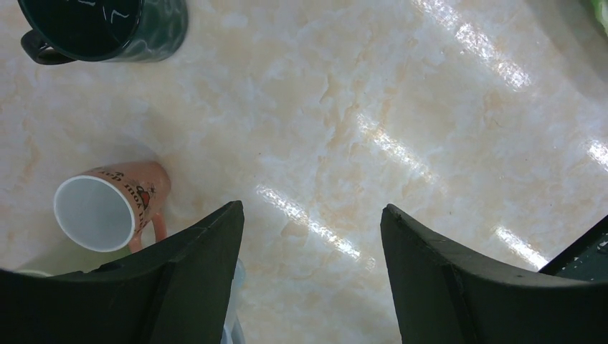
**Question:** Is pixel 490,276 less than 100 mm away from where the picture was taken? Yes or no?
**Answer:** yes

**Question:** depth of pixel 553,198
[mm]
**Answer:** Estimated at 315 mm.

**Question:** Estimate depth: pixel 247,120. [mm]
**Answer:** Roughly 310 mm.

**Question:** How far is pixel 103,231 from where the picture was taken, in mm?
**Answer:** Its depth is about 268 mm.

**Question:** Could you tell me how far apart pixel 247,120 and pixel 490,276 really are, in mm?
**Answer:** Around 274 mm.

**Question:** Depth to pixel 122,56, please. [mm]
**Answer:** Roughly 225 mm.

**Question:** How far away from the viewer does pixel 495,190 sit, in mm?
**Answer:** Depth: 316 mm.

